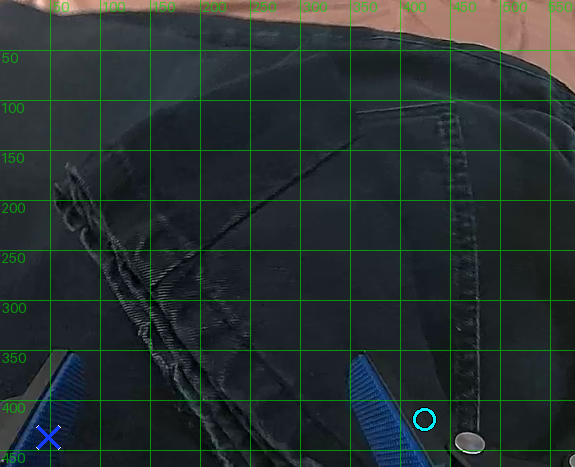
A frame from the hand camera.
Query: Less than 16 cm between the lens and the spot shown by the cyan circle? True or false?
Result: true
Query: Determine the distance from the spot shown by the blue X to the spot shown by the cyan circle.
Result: around 8.0 cm
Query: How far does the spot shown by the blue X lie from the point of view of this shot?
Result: around 7.8 cm
